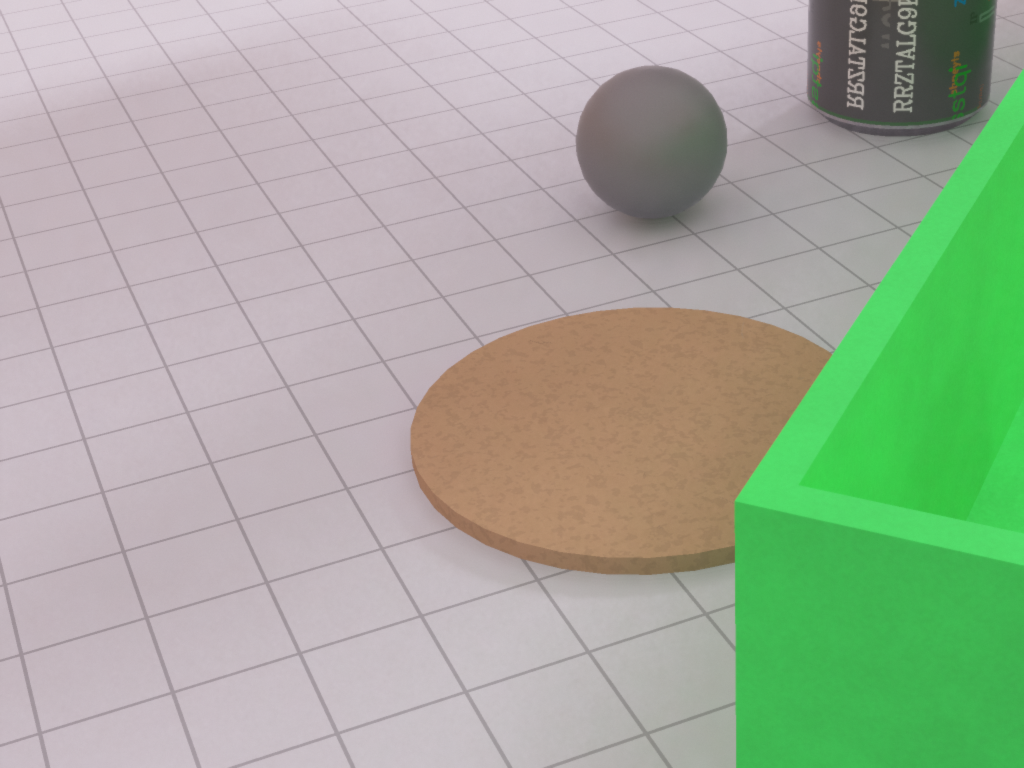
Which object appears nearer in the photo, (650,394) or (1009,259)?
(1009,259)

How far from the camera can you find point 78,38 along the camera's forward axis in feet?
2.01

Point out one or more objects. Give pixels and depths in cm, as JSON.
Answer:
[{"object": "ball", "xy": [651, 141], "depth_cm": 42.2}]

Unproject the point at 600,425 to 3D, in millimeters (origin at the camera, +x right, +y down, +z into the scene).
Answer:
(19, 9, 355)

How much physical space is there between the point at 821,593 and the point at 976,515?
124 millimetres

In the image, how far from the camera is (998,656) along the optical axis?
0.20 metres

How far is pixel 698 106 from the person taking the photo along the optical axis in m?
0.43

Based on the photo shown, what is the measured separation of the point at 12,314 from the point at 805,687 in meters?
0.28

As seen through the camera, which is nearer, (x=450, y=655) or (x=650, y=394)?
(x=450, y=655)

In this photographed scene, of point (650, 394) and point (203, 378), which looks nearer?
point (650, 394)

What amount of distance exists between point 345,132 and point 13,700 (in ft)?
0.85

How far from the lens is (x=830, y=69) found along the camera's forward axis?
0.48 metres

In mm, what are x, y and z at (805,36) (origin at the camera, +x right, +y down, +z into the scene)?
(98, -116, 560)

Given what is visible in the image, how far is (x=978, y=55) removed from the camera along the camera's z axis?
47.3cm

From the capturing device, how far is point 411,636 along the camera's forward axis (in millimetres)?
306

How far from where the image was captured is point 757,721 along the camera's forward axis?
0.728 ft

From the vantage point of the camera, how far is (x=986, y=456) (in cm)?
32.6

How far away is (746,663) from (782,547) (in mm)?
20
